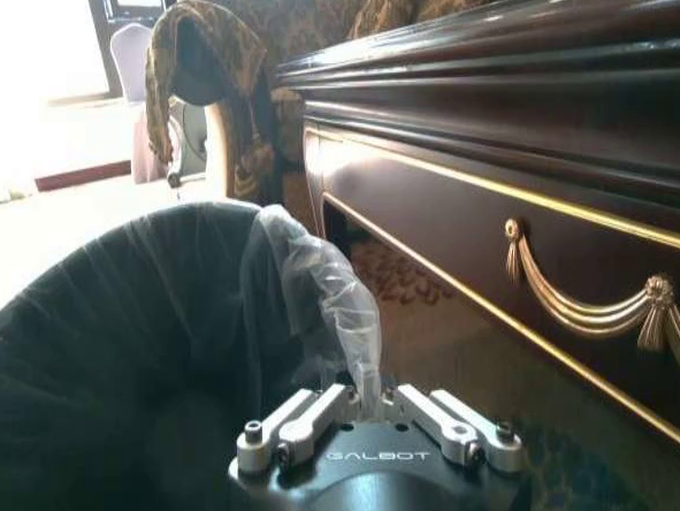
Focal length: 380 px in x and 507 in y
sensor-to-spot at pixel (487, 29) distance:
0.28 m
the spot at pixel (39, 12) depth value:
3.01 m
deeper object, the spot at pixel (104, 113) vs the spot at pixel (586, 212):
the spot at pixel (104, 113)
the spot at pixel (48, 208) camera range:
2.56 m
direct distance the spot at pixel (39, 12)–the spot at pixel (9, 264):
2.12 m
